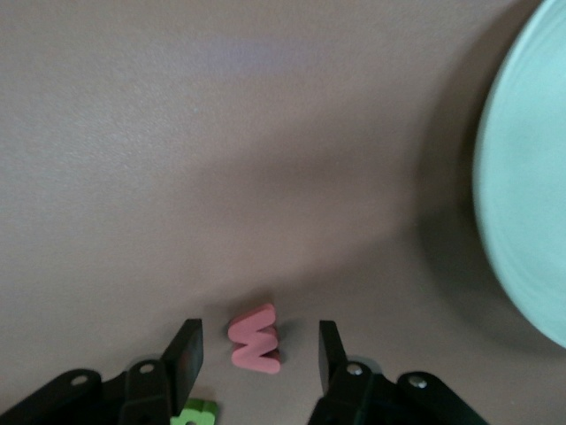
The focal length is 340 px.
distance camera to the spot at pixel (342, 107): 15.7 cm
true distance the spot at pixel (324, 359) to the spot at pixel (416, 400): 4.3 cm
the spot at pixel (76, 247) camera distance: 16.2 cm
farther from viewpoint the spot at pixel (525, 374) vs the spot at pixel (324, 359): the spot at pixel (525, 374)
